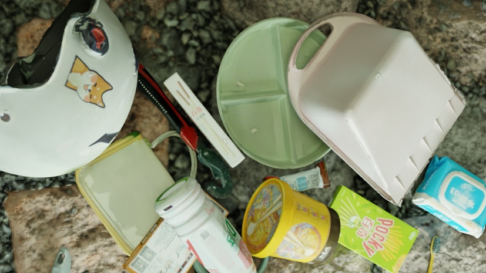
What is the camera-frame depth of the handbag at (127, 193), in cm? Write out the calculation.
Edges: (87, 203), (178, 135)
Actual size across the view ≈ 17.1 cm
Size in the image = √((178 − 87)² + (203 − 135)²) = 114 px
Focal length ≈ 540 px
Distance from the camera = focal length × actual size ÷ size in the image = 540 × 17.1 ÷ 114 = 81.0 cm
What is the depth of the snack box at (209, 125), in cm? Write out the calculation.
Edges: (169, 77), (239, 164)
Actual size across the view ≈ 16.7 cm
Size in the image = √((239 − 169)² + (164 − 77)²) = 112 px
Distance from the camera = focal length × actual size ÷ size in the image = 540 × 16.7 ÷ 112 = 80.5 cm
